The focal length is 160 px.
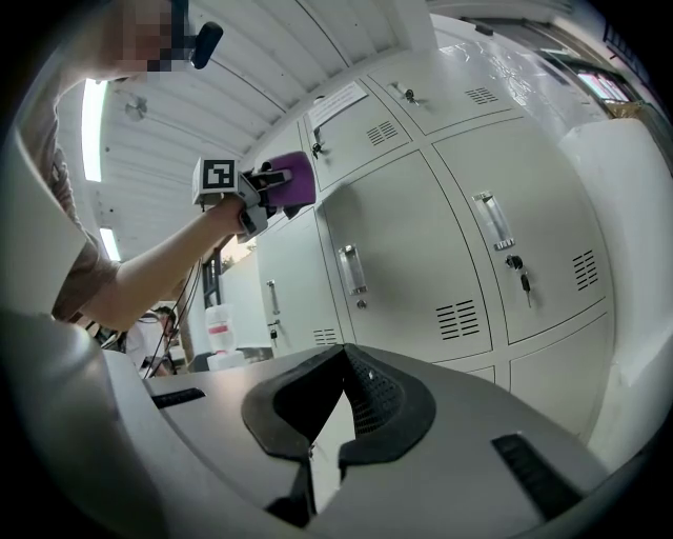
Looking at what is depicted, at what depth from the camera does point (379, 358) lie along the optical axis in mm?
85

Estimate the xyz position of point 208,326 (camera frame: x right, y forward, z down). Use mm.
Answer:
(-1315, 1246, 588)

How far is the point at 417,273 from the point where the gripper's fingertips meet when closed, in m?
0.226

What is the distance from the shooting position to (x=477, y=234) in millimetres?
223

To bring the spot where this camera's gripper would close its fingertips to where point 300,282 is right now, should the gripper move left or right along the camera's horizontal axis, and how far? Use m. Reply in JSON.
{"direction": "left", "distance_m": 0.104}

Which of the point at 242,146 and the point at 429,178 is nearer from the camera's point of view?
the point at 429,178

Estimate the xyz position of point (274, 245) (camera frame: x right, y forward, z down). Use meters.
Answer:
(-0.213, 0.482, -0.069)

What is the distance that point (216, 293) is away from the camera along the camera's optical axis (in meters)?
2.377

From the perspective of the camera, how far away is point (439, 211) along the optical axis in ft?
0.847

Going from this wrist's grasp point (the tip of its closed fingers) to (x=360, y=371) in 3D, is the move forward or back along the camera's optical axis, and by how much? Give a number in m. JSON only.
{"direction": "back", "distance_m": 0.023}

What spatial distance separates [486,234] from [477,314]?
138 mm

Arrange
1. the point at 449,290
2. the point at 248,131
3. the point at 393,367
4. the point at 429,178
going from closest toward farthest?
the point at 393,367 → the point at 449,290 → the point at 429,178 → the point at 248,131

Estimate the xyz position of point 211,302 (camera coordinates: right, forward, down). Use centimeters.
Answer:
(-260.6, 263.2, 70.9)

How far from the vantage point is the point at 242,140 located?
4.222 ft

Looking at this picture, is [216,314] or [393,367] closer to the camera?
[393,367]

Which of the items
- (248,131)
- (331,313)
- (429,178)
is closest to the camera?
(429,178)

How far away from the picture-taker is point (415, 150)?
0.919 ft

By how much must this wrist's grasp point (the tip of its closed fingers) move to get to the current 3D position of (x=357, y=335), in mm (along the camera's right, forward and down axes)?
(40, 220, 93)

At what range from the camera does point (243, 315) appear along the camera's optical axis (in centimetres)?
199.1

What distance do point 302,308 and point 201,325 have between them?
11.932 feet

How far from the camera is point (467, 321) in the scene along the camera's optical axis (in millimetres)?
223

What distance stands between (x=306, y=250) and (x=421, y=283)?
0.286 metres

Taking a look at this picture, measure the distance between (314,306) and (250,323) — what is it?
1992 millimetres

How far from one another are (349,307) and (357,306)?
1.8 centimetres

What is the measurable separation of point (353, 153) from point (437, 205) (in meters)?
0.252

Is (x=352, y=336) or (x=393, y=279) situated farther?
(x=352, y=336)

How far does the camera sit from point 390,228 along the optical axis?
304mm
